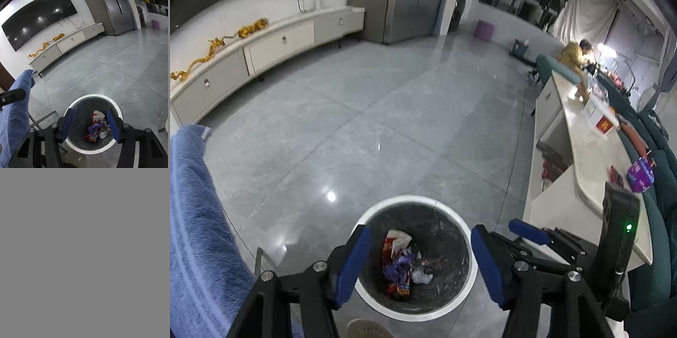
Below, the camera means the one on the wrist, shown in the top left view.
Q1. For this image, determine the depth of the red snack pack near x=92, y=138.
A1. 34.6 cm

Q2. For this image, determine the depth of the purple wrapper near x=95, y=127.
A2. 38.0 cm

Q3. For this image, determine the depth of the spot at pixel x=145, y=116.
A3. 39.3 cm

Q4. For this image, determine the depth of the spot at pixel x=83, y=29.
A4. 140.9 cm

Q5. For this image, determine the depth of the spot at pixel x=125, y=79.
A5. 66.2 cm

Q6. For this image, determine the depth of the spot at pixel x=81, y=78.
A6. 91.2 cm

